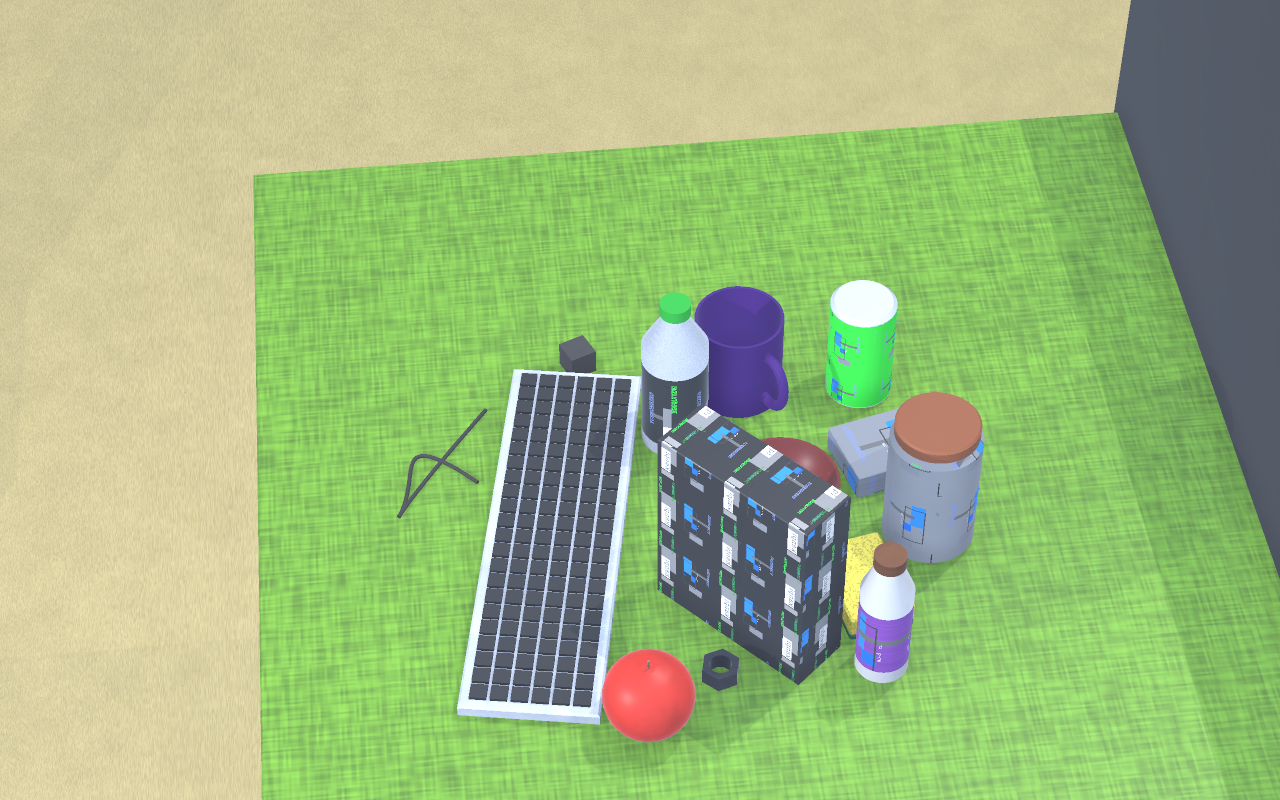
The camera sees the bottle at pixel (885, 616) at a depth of 249 centimeters.
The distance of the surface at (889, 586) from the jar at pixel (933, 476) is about 14 centimeters.
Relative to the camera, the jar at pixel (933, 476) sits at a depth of 257 centimeters.
